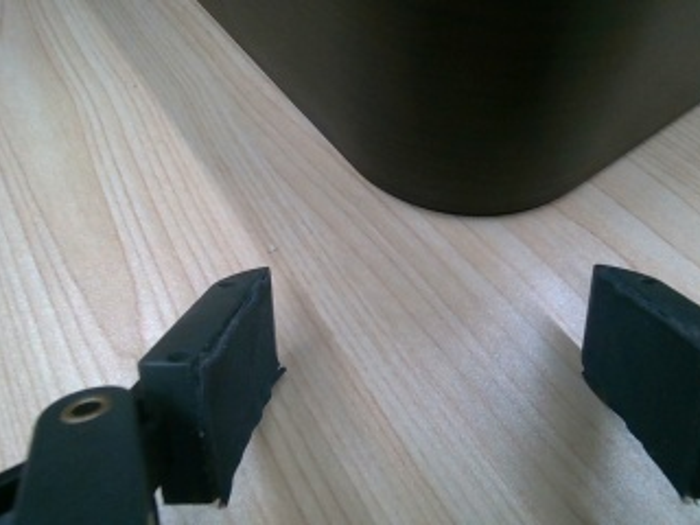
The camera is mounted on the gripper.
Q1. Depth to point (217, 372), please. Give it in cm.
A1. 6.7 cm

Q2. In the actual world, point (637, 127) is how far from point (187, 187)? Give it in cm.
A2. 12.1 cm

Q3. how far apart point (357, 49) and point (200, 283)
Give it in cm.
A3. 6.5 cm

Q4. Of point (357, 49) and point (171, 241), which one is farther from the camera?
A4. point (171, 241)

